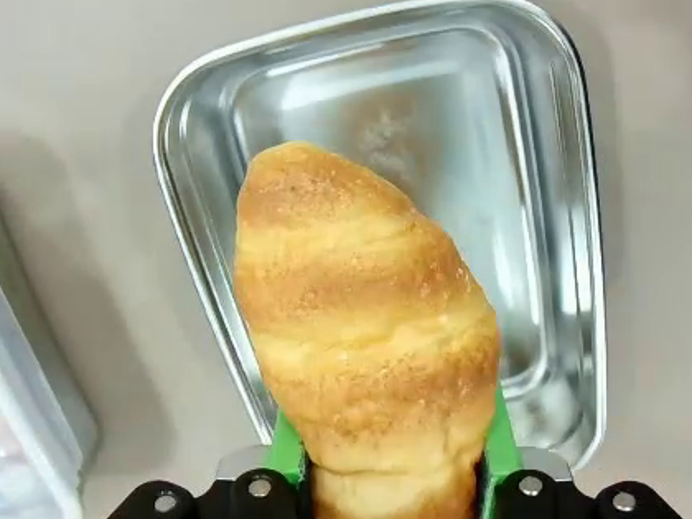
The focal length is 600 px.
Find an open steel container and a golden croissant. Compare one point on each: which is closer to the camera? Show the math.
Open steel container: at (506, 152), depth ≈ 21.9 cm
Golden croissant: at (366, 350), depth ≈ 10.3 cm
Compare the depths: 10.3 < 21.9
Answer: golden croissant
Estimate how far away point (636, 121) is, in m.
0.22
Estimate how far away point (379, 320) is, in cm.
10.4
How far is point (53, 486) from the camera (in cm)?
21.5
